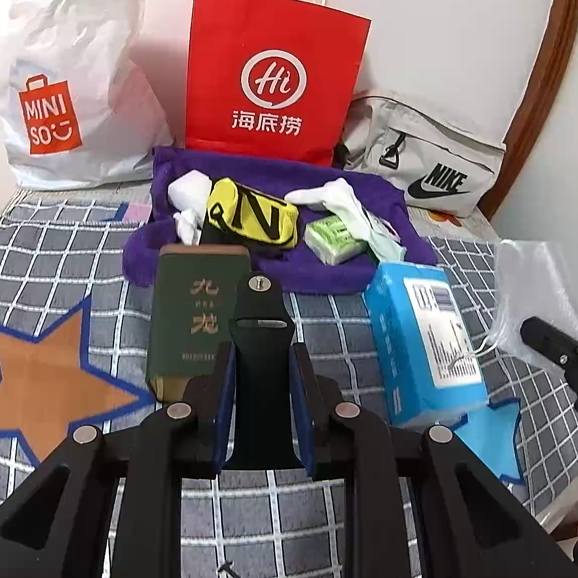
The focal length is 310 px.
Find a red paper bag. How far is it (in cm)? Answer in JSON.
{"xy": [274, 80], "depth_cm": 34.5}
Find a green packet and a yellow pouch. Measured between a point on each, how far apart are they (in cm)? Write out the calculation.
Green packet: at (334, 238), depth ≈ 34.2 cm
Yellow pouch: at (254, 218), depth ≈ 33.6 cm
Offset across the image ≈ 9.3 cm
Depth offset = 34.2 - 33.6 = 0.6 cm
Straight-line distance = √(offset across the image² + depth offset²) = √(9.3² + 0.6²) = 9.3 cm
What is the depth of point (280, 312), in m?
0.13
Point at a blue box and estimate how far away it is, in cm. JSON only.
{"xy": [422, 337], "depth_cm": 23.8}
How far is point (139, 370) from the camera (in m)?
0.23
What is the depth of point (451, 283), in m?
0.37
